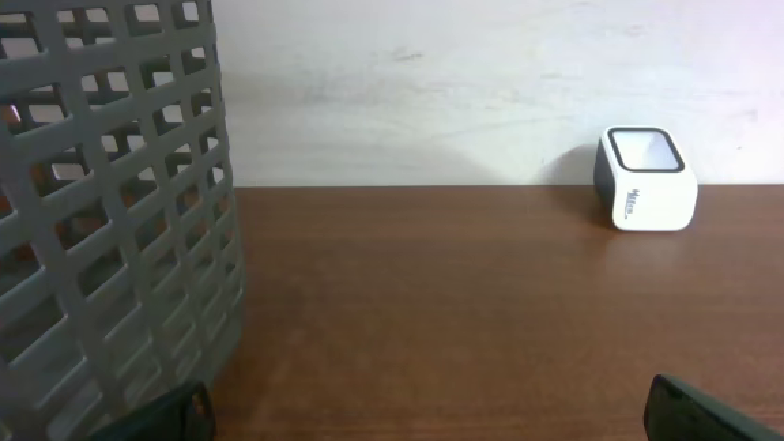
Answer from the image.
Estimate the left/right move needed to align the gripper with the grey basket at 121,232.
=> left: 13.8cm
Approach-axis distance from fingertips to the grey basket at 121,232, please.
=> 10.7cm
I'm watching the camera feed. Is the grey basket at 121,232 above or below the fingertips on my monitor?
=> above
